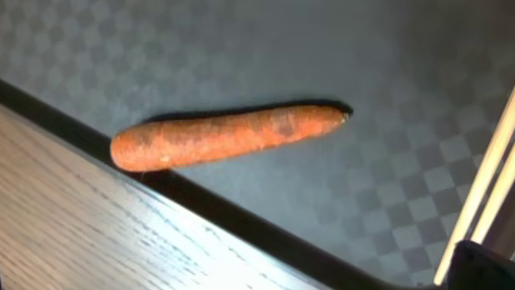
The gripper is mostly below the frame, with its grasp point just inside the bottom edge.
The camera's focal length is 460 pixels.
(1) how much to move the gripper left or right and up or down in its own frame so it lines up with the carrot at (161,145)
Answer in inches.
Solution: left: 1, down: 2
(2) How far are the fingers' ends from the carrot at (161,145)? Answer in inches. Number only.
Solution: 7
